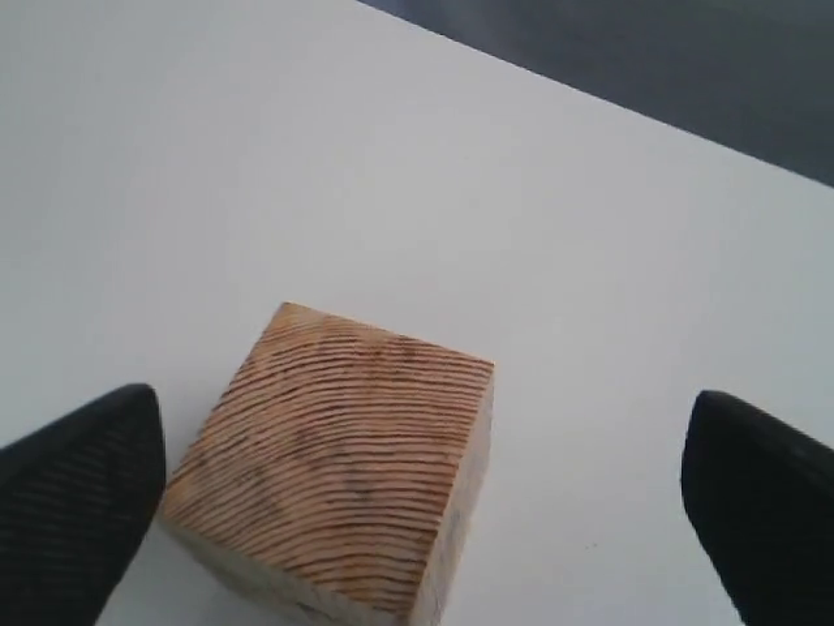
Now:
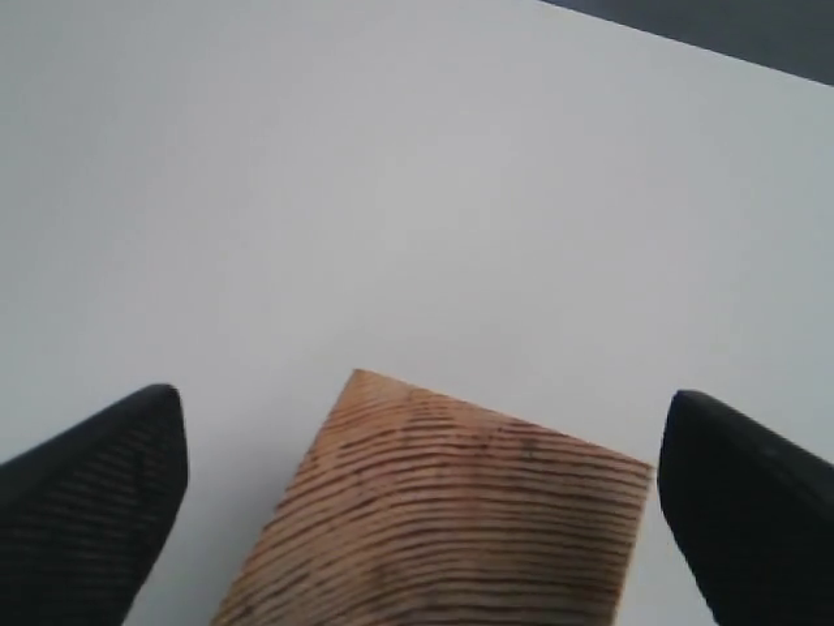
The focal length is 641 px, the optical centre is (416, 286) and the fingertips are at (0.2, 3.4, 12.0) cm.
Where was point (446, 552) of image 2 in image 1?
[349, 420]
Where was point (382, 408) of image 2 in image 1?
[303, 329]
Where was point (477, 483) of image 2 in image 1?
[372, 376]
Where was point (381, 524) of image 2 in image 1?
[302, 404]
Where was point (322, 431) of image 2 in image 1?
[257, 344]
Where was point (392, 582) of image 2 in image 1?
[310, 440]
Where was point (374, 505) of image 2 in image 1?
[297, 392]
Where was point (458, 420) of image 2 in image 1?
[360, 336]
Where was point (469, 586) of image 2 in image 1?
[365, 440]
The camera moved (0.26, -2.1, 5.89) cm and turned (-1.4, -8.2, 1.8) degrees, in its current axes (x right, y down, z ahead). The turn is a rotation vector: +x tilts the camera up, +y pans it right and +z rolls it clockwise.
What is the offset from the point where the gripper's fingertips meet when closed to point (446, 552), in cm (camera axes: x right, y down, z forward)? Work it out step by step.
In image 1: (349, 420)
Lens distortion: small
Corrected for the turn = (349, 420) rotated by (1.4, 8.2, -1.8) degrees = (445, 404)
Parallax in y = 404 − 552 = -148 px
Pixels from centre = 404 − 286 = 118 px
Depth = (focal length × move down − pixels from centre × move ahead) ÷ parallax = (641 × (-2.1) − 118 × 5.89) ÷ (-148) = (-1346.1 − 695.02) ÷ (-148) = -2041.12 ÷ (-148) = 13.8 cm
Right of the camera = (x − centre x) × depth ÷ focal length = (446 − 416) × 13.8 ÷ 641 = 0.6 cm
Down from the camera = (y − centre y) × depth ÷ focal length = (552 − 286) × 13.8 ÷ 641 = 5.7 cm
From the fingertips = (right, down, depth) − fingertips = (0.6, 5.7, 13.8) − (0.2, 3.4, 12.0) = (0.4, 2.3, 1.8) cm
Would the fingertips close on that exact spot? no
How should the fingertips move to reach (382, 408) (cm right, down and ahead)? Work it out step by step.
In image 1: (303, 329)
Lens distortion: small
Corrected for the turn = (303, 329) rotated by (1.4, 8.2, -1.8) degrees = (397, 315)
Parallax in y = 315 − 408 = -93 px
Pixels from centre = 315 − 286 = 29 px
Depth = (focal length × move down − pixels from centre × move ahead) ÷ parallax = (641 × (-2.1) − 29 × 5.89) ÷ (-93) = (-1346.1 − 170.81) ÷ (-93) = -1516.91 ÷ (-93) = 16.3 cm
Right of the camera = (x − centre x) × depth ÷ focal length = (382 − 416) × 16.3 ÷ 641 = -0.9 cm
Down from the camera = (y − centre y) × depth ÷ focal length = (408 − 286) × 16.3 ÷ 641 = 3.1 cm
From the fingertips = (right, down, depth) − fingertips = (-0.9, 3.1, 16.3) − (0.2, 3.4, 12.0) = (-1.1, -0.3, 4.3) cm
Would the fingertips close on that exact spot? no
